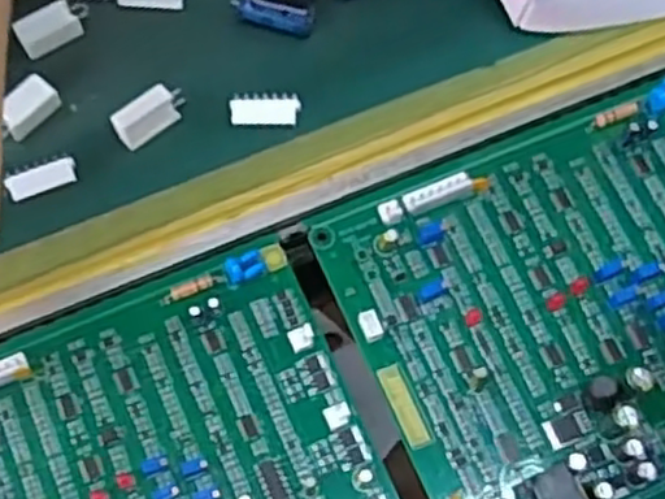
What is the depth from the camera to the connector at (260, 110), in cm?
35.0
